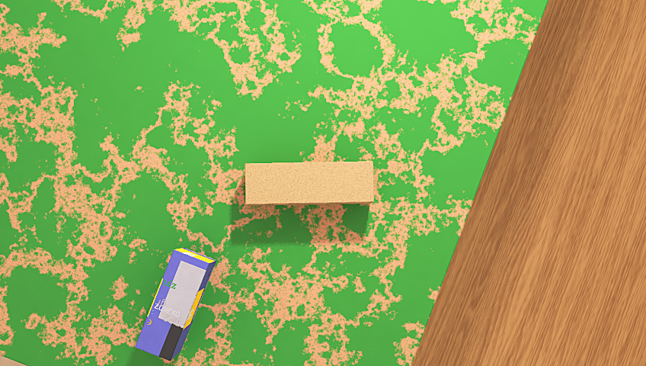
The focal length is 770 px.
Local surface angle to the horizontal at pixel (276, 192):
0°
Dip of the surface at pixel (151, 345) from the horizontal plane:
0°
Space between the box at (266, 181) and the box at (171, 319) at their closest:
7.8 centimetres
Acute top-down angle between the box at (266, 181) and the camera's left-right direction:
1°
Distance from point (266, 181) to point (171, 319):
19.1 centimetres
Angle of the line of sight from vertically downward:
4°
